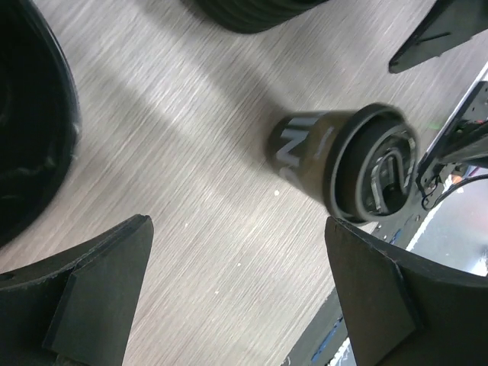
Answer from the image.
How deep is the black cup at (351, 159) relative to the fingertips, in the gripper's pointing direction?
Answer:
2.1 in
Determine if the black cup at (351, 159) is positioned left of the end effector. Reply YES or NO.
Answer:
NO
